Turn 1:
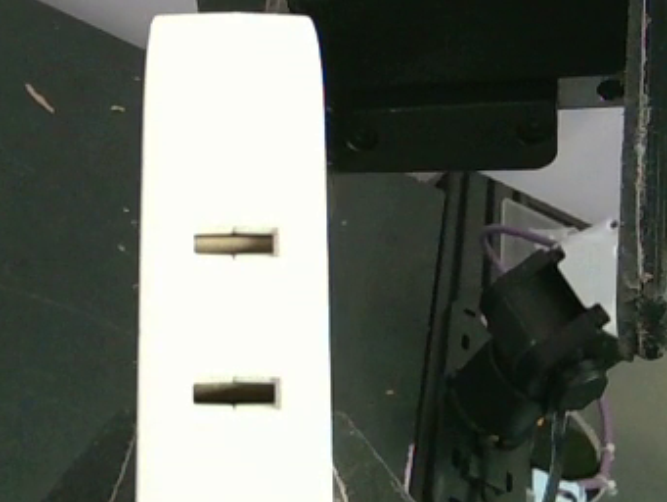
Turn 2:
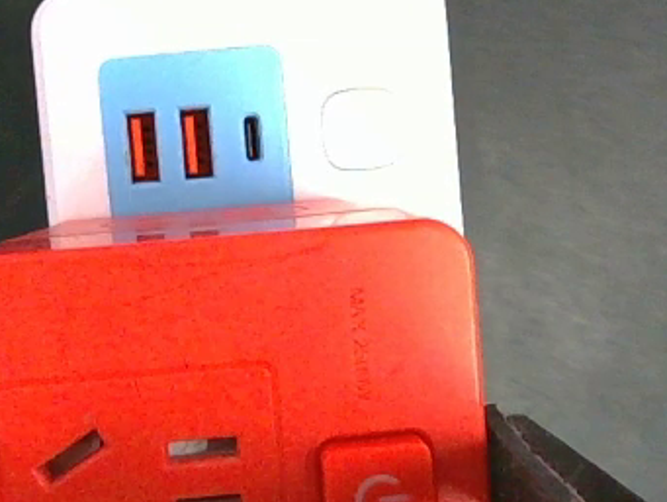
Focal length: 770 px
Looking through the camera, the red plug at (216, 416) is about 84mm away.
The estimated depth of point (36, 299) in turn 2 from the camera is 79mm.
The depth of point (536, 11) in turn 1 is 160mm.
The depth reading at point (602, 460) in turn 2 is 194mm.
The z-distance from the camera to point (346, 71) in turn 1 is 179mm.
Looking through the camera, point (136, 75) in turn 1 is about 717mm away.
